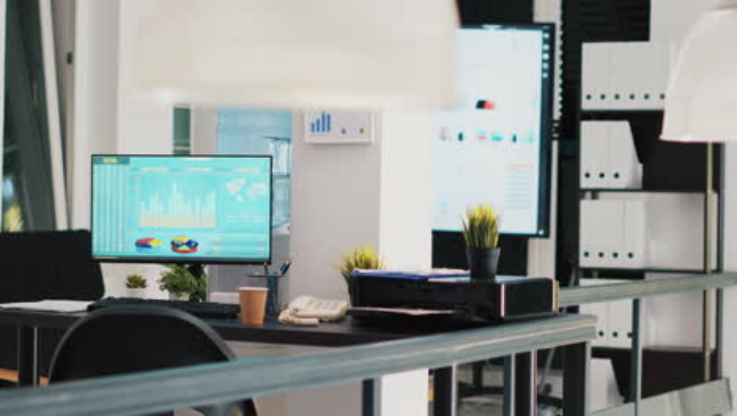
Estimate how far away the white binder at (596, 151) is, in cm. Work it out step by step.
Opposite edges: (594, 120), (594, 188)
Actual span ≈ 30.9 cm
Span in pixels = 188 - 120 = 68 px
Focal length ≈ 1220 px
Depth = focal length · actual span / span in pixels = 1220 · 30.9 / 68 = 554.4 cm
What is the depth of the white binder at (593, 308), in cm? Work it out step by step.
Opposite edges: (593, 279), (593, 346)
Actual span ≈ 30.5 cm
Span in pixels = 346 - 279 = 67 px
Depth = focal length · actual span / span in pixels = 1220 · 30.5 / 67 = 555.4 cm
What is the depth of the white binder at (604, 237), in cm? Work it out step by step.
Opposite edges: (601, 200), (601, 267)
Actual span ≈ 30.4 cm
Span in pixels = 267 - 200 = 67 px
Depth = focal length · actual span / span in pixels = 1220 · 30.4 / 67 = 553.6 cm
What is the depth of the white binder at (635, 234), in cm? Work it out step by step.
Opposite edges: (634, 200), (635, 268)
Actual span ≈ 30.2 cm
Span in pixels = √((635 - 634)² + (268 - 200)²) = 68 px
Depth = focal length · actual span / span in pixels = 1220 · 30.2 / 68 = 541.8 cm
